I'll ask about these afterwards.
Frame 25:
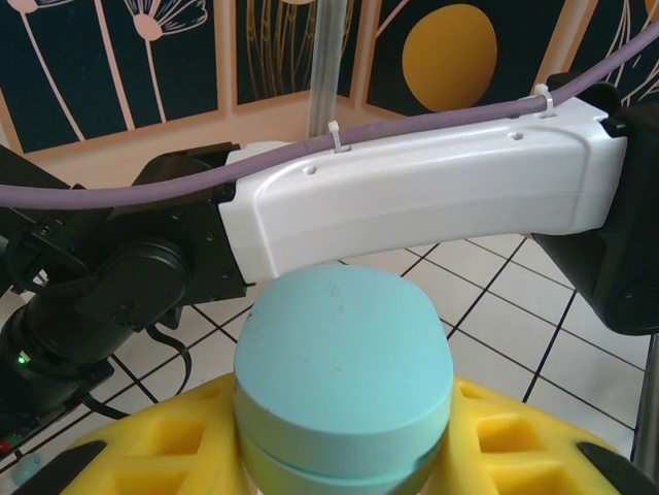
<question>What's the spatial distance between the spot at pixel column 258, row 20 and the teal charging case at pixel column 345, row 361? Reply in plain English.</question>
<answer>About 76.6cm.</answer>
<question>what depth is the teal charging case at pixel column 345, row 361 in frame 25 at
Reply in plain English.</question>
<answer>That's 6.9cm.</answer>
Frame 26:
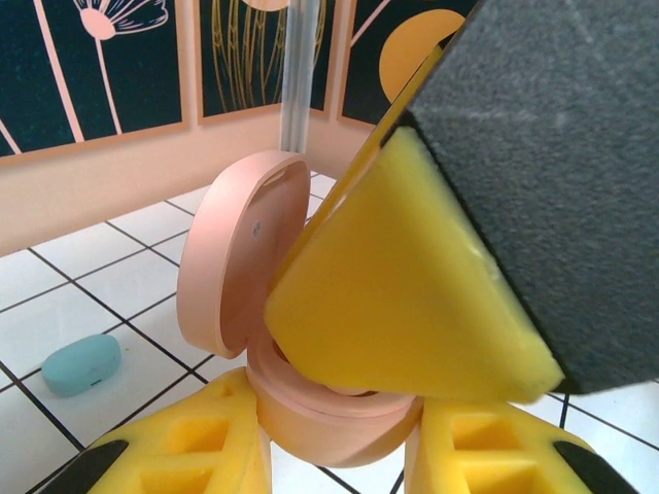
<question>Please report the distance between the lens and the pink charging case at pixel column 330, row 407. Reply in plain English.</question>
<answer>About 7.0cm.</answer>
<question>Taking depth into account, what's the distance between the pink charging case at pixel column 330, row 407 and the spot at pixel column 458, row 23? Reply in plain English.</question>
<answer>roughly 72.4cm</answer>
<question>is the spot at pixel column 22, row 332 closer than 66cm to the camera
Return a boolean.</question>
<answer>True</answer>
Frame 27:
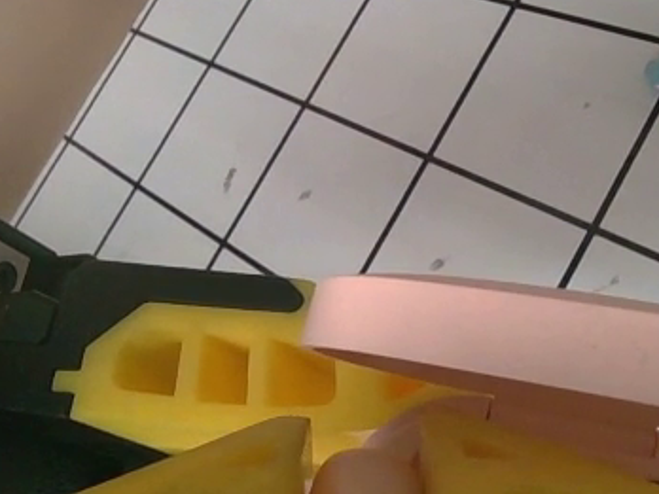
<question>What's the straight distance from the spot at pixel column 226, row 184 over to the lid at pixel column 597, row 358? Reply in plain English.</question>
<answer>Roughly 42.9cm in a straight line.</answer>
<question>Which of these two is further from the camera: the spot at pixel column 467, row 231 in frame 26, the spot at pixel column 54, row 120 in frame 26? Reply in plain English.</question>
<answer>The spot at pixel column 54, row 120 in frame 26 lies farther out.</answer>
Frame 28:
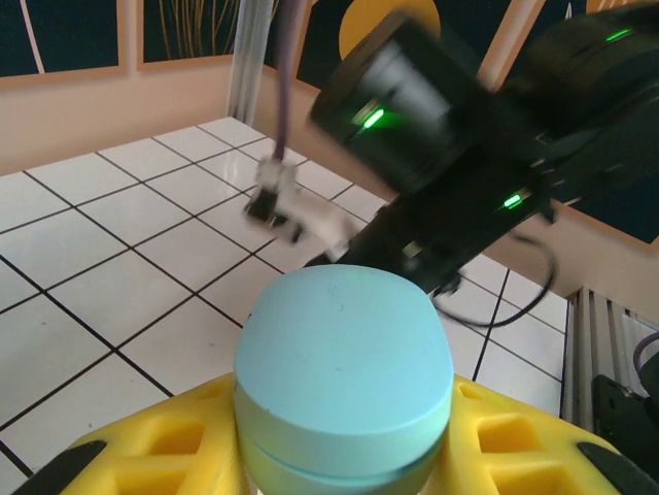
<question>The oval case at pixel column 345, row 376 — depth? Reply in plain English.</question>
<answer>It's roughly 6.3cm from the lens.</answer>
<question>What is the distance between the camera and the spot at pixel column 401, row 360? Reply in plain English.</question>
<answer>Somewhere near 6.7cm.</answer>
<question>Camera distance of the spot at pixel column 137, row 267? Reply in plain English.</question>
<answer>Looks like 44.7cm.</answer>
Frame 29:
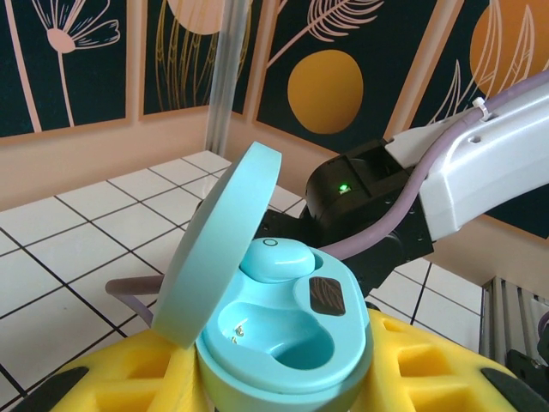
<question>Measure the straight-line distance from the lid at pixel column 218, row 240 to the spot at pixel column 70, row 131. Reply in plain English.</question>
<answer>Roughly 62.6cm.</answer>
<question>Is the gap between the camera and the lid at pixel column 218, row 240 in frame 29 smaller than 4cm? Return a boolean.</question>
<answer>False</answer>
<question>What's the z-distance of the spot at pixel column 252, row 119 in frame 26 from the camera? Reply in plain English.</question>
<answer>About 77.4cm from the camera.</answer>
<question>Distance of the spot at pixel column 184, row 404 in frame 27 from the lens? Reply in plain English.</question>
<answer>The camera is 11.6cm from the spot at pixel column 184, row 404 in frame 27.</answer>
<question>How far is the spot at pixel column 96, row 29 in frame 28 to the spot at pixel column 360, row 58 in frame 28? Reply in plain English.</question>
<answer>Around 50.7cm.</answer>
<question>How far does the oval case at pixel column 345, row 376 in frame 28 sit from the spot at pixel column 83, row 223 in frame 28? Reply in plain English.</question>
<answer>50.6cm or so.</answer>
